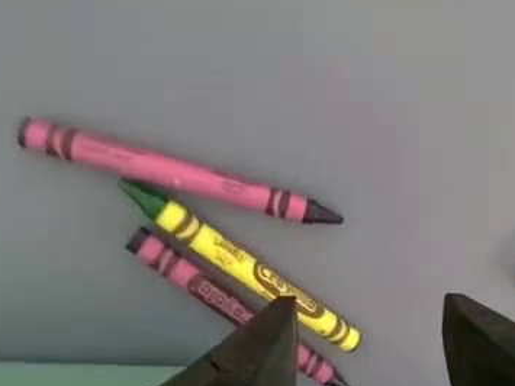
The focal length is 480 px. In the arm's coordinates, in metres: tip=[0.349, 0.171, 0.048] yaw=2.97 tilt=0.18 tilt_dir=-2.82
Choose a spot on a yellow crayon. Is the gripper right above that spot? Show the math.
Yellow crayon: at (163, 209)
Where the gripper would land: (333, 256)
Error right in the image ≈ -0.051 m
Error up in the image ≈ 0.020 m
Image right, in the arm's axes = (cos(yaw), sin(yaw)) = (cos(2.97), sin(2.97)) = (-0.985, 0.171)
Image up, in the arm's axes = (-sin(yaw), cos(yaw)) = (-0.171, -0.985)
Move = error right * image right + error up * image up = -0.051 * (-0.985, 0.171) + 0.020 * (-0.171, -0.985) = (0.047, -0.028) m
New position = tip + move = (0.349, 0.171) + (0.047, -0.028) = (0.396, 0.143) m
Length of the move = sqrt(0.047^2 + (-0.028)^2) = 0.055 m
Lined up (within 0.02 m)? 0.055 >= 0.02, so no
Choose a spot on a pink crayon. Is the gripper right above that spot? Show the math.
Pink crayon: at (70, 144)
Where the gripper would land: (333, 256)
Error right in the image ≈ -0.073 m
Error up in the image ≈ 0.039 m
Image right, in the arm's axes = (cos(yaw), sin(yaw)) = (cos(2.97), sin(2.97)) = (-0.985, 0.171)
Image up, in the arm's axes = (-sin(yaw), cos(yaw)) = (-0.171, -0.985)
Move = error right * image right + error up * image up = -0.073 * (-0.985, 0.171) + 0.039 * (-0.171, -0.985) = (0.065, -0.051) m
New position = tip + move = (0.349, 0.171) + (0.065, -0.051) = (0.414, 0.120) m
Length of the move = sqrt(0.065^2 + (-0.051)^2) = 0.083 m
Lined up (within 0.02 m)? 0.083 >= 0.02, so no
